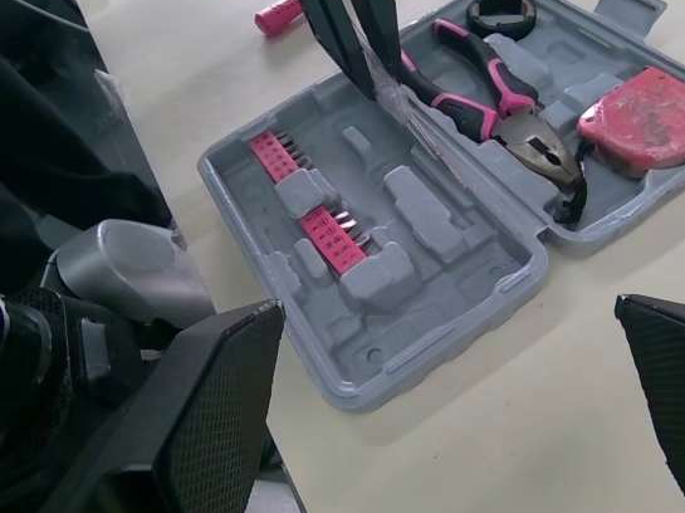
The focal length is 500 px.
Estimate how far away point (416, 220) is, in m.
0.255
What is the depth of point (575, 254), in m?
0.245
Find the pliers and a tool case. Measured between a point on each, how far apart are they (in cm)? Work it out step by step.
Pliers: at (518, 126), depth ≈ 27.1 cm
Tool case: at (456, 218), depth ≈ 25.5 cm
Offset across the image ≈ 6.3 cm
Depth offset = 27.1 - 25.5 = 1.6 cm
Total distance = sqrt(offset across the image^2 + depth offset^2) = sqrt(6.3^2 + 1.6^2) = 6.5 cm
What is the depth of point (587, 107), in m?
0.269
